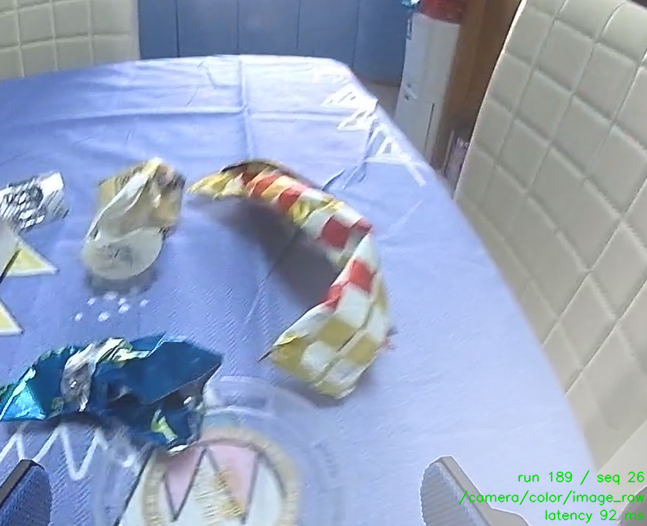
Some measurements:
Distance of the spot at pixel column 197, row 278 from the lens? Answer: 242 mm.
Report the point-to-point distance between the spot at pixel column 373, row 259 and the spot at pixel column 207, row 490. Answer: 106 mm.
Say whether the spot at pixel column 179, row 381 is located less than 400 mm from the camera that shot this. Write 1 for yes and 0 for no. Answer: 1
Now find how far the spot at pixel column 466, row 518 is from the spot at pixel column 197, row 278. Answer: 187 mm.
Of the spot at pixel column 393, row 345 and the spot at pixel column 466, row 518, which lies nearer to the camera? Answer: The spot at pixel column 466, row 518.
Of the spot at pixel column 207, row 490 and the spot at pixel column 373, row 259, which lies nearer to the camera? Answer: The spot at pixel column 207, row 490.
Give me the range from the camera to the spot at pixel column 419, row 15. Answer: 1852 mm.
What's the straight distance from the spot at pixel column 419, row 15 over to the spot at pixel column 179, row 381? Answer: 2083 mm.
